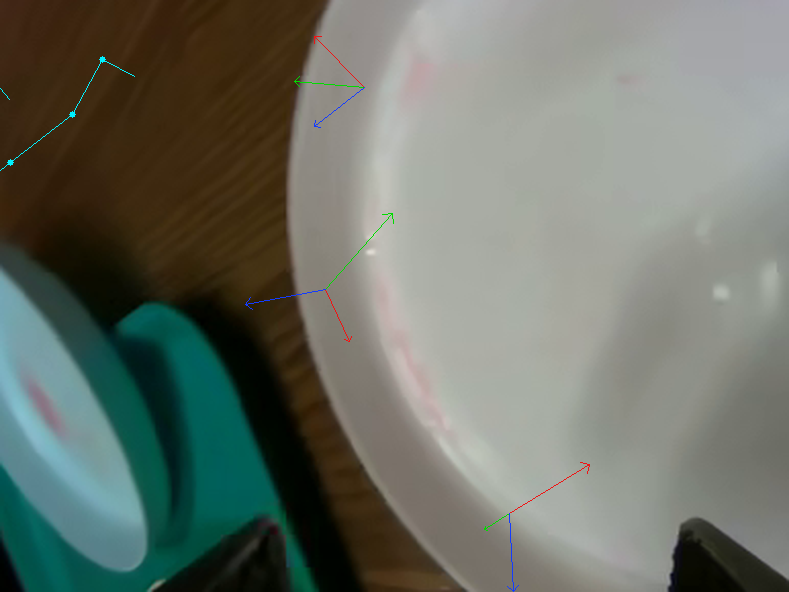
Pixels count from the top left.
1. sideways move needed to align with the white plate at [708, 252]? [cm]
Right 4.8 centimetres
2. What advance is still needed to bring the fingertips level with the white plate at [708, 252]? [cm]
5.8 centimetres
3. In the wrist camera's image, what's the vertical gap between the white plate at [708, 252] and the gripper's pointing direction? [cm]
Up 2.5 centimetres
